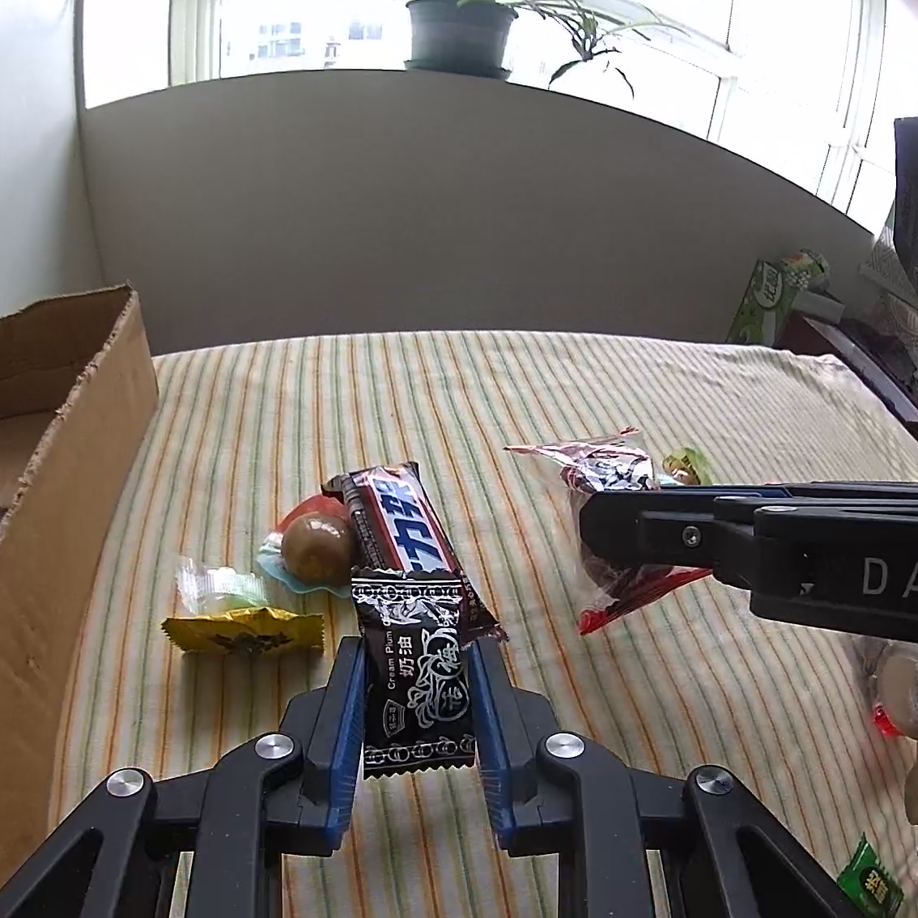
Compared to 1 centimetre, is the brown egg located at (317, 546) wider?
[A] Yes [B] No
=> [A]
From the cardboard box located at (30, 407), how far is the brown egg located at (317, 546)?
[A] 13.8 centimetres [B] 20.7 centimetres
=> [B]
Can you tell how far the brown egg located at (317, 546) is from the camera?
[A] 15.9 centimetres [B] 28.4 centimetres
=> [A]
